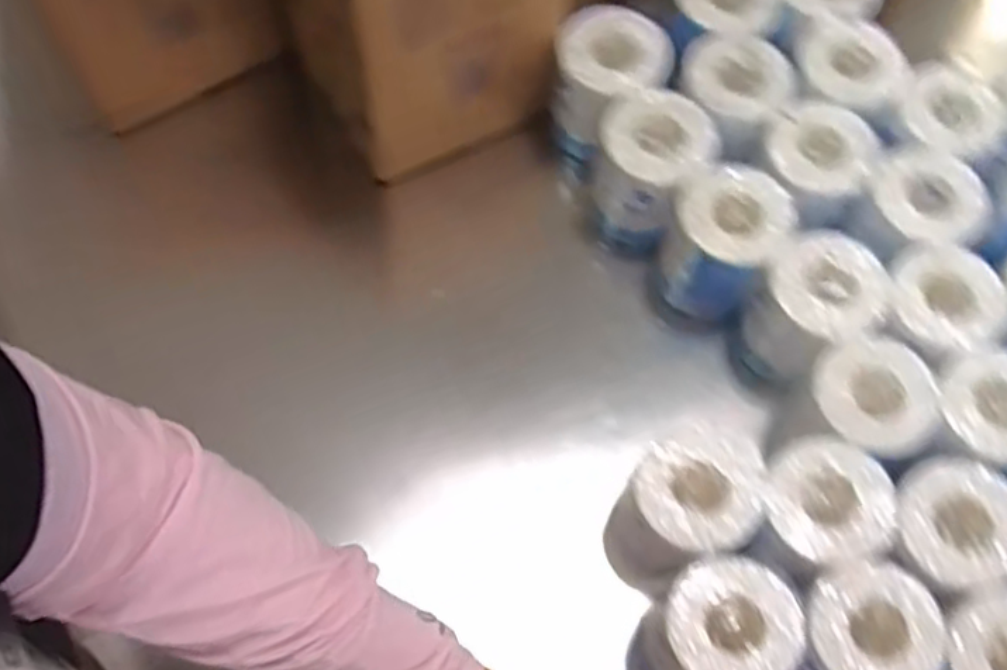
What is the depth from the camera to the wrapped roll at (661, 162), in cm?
84.1
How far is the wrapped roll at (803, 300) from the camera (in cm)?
79.3
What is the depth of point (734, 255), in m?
0.761
